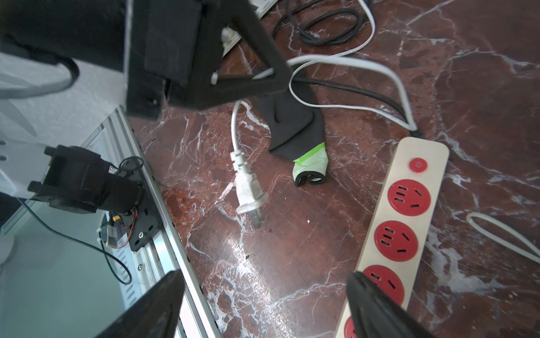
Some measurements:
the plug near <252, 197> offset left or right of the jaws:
Left: 9 mm.
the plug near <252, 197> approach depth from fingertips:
53 mm.
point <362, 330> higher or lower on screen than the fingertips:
Lower.
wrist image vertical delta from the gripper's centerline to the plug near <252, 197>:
Up: 9 mm.
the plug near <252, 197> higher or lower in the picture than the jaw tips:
Higher.
